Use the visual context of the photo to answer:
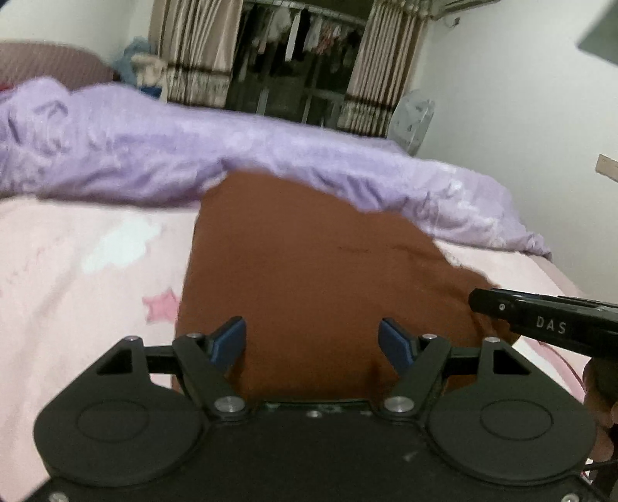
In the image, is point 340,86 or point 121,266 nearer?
point 121,266

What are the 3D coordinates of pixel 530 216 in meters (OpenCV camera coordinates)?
(1.158, -0.189, 1.235)

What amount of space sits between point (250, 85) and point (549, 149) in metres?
3.07

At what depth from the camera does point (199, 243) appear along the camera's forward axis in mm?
239

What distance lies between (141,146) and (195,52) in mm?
1889

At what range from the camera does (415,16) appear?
190.6 cm

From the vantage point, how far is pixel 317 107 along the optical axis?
3193 mm

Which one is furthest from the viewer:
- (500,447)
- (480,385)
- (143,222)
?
(143,222)

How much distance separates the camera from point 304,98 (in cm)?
313.5

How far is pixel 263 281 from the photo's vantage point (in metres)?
0.19

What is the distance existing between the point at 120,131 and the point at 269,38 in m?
2.58

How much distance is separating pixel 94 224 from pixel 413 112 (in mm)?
2475

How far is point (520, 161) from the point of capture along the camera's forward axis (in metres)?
1.30

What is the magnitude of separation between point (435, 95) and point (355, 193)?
217.7 cm

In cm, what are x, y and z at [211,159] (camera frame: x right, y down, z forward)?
(-20.3, -17.5, 50.1)

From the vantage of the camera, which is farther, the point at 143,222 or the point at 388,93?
the point at 388,93

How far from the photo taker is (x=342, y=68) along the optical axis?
284.4 cm

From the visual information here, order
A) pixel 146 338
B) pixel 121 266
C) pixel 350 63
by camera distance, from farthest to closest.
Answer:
pixel 350 63 > pixel 121 266 > pixel 146 338

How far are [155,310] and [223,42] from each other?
7.862 ft

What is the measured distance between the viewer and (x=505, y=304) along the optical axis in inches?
6.39

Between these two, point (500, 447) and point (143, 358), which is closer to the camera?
point (500, 447)

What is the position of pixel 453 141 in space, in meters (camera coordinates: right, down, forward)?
(1.034, -0.838, 1.891)

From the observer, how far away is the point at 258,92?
2996 mm
